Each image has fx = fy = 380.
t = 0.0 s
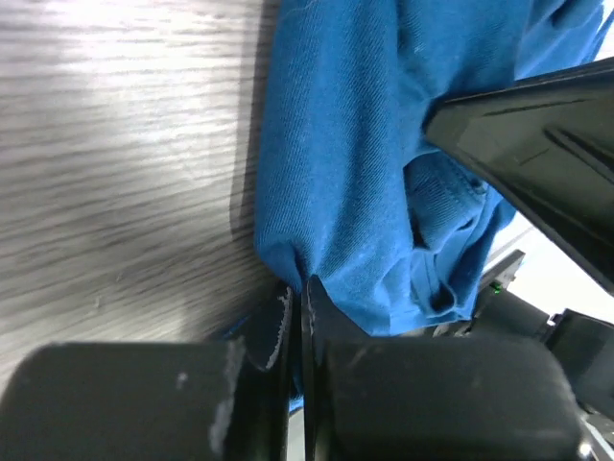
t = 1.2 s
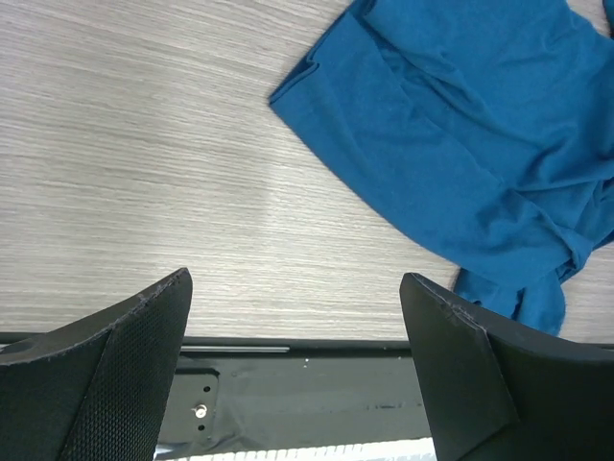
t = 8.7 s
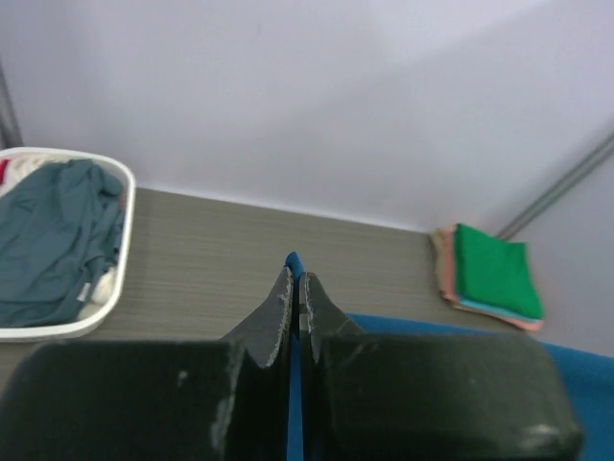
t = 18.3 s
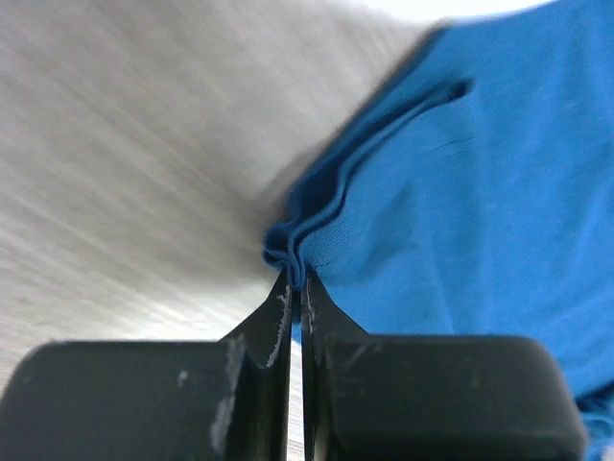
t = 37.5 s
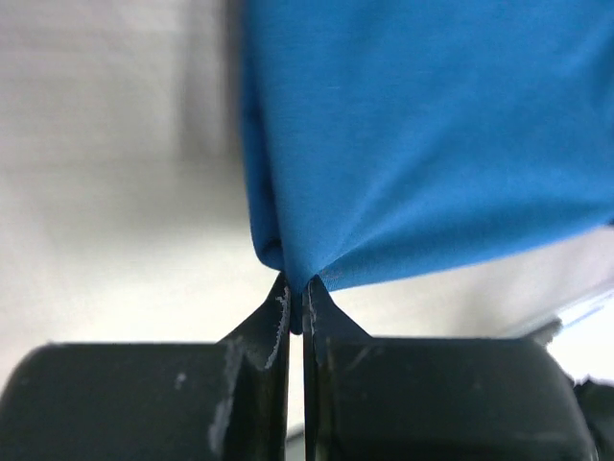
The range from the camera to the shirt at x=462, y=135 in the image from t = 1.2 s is 36.0 cm.
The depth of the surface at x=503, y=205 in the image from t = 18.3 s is 18.8 cm.
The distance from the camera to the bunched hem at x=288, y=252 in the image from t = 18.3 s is 14.4 cm.
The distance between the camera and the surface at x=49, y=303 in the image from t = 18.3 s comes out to 12.3 cm.
